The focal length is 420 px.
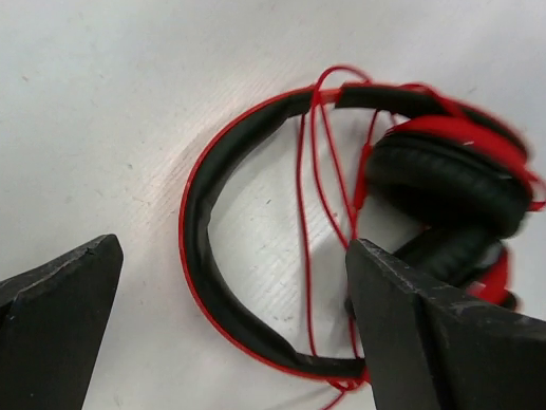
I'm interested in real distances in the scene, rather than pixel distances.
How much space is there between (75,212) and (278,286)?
5.48 inches

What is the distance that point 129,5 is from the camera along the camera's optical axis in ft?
0.911

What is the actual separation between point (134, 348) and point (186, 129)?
145 millimetres

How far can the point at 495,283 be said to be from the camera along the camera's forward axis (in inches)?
8.32

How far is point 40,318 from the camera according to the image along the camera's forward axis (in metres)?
0.092

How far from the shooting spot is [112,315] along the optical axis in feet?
0.827

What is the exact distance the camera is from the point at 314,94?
0.255 meters

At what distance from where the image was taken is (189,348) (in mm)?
260

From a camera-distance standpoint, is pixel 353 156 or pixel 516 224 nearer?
pixel 516 224

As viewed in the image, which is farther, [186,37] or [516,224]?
[186,37]

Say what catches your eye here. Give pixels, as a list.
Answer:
- thin red cord [302,207]

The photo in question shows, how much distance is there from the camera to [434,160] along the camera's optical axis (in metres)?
0.218

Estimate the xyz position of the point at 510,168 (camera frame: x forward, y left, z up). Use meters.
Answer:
(0.210, -0.117, 0.018)

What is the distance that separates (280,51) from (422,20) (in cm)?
12.0

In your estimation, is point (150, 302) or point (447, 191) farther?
point (150, 302)

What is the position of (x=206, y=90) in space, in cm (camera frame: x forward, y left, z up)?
(28.3, 4.6, 7.9)

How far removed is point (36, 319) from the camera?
3.58 inches

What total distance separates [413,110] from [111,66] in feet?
0.642
